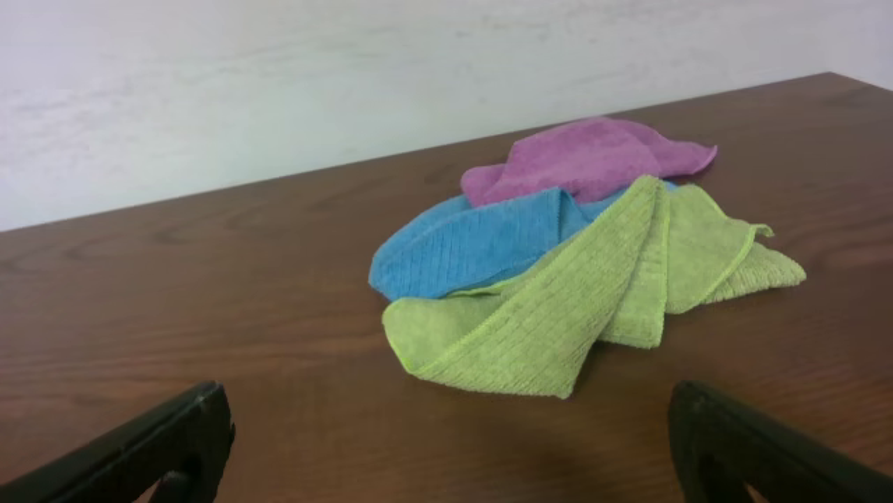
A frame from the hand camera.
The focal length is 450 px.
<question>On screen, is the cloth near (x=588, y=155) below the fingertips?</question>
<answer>No.</answer>
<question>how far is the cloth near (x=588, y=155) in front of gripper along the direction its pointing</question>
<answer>36.0 cm along the approach axis.</answer>
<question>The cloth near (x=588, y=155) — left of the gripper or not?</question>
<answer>no</answer>
